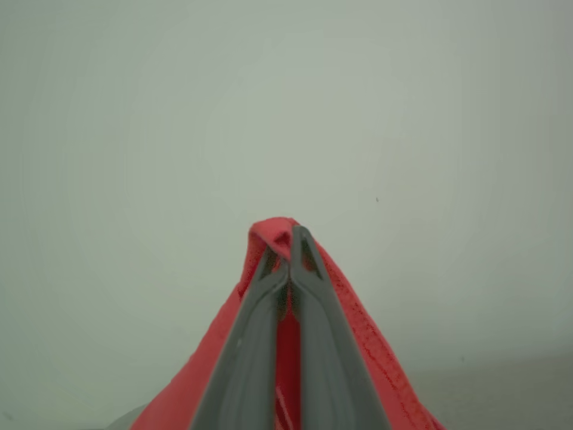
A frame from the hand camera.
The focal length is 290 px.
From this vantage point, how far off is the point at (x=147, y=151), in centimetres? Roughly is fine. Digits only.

52

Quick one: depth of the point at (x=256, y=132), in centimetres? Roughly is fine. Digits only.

51

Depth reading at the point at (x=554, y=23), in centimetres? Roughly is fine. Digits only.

48

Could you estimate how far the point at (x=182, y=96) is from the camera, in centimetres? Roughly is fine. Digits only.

51

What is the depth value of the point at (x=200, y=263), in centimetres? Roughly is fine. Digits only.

54

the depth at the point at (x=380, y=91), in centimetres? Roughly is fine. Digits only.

50

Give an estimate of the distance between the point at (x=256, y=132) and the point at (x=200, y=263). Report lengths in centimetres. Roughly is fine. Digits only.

26

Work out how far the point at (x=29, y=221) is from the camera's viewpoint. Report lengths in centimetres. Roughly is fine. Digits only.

54

